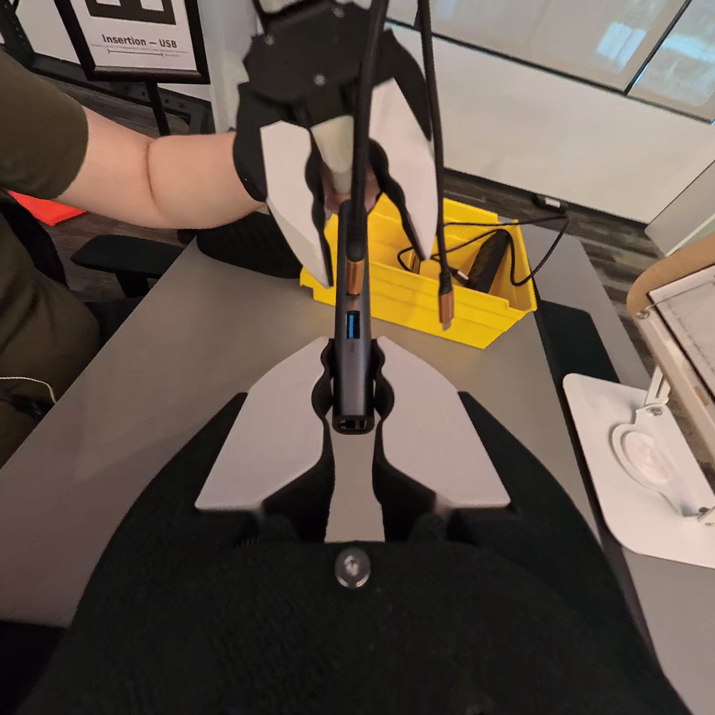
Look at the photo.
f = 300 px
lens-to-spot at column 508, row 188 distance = 2.668 meters
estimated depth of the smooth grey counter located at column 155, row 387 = 0.325 meters
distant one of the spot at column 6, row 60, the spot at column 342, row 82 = the spot at column 6, row 60
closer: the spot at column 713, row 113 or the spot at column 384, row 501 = the spot at column 384, row 501
